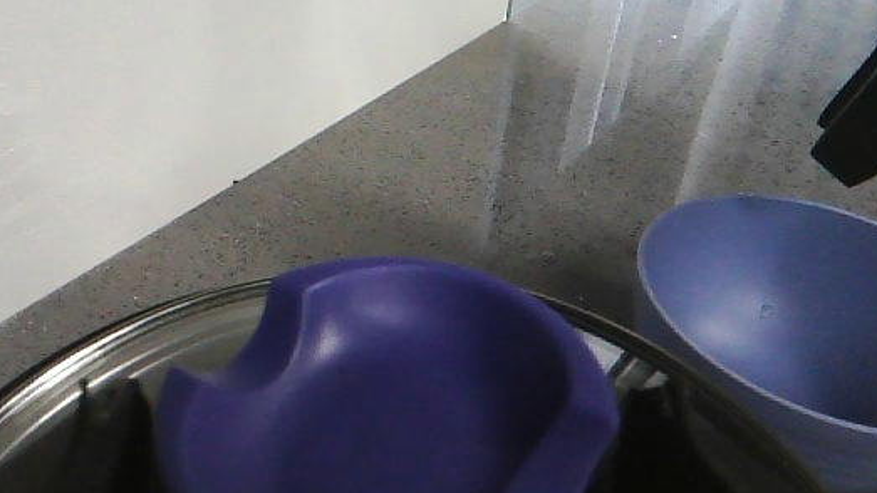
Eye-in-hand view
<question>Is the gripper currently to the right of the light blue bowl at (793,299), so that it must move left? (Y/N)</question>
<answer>N</answer>
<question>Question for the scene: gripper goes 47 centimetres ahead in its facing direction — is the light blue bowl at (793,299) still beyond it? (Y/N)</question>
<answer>N</answer>
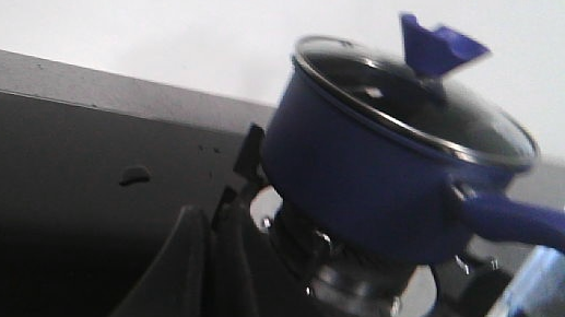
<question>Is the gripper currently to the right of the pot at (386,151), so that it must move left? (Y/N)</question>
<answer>N</answer>
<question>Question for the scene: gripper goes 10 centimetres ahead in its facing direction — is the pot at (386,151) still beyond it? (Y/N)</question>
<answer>Y</answer>
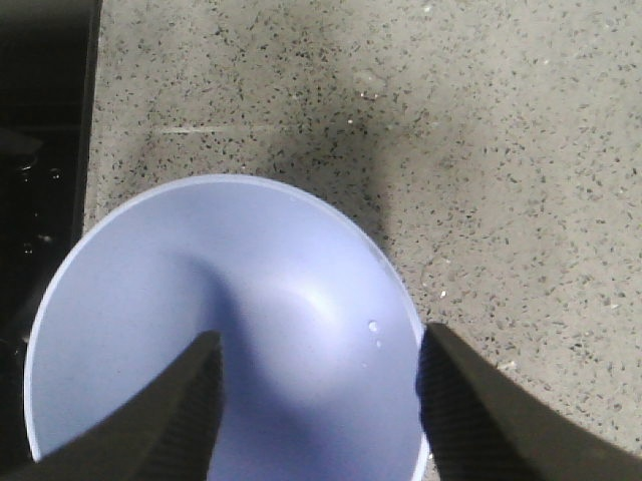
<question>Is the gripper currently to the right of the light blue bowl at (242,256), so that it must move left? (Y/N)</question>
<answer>Y</answer>
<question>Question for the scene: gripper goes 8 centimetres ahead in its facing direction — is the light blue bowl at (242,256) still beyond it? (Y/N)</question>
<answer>Y</answer>
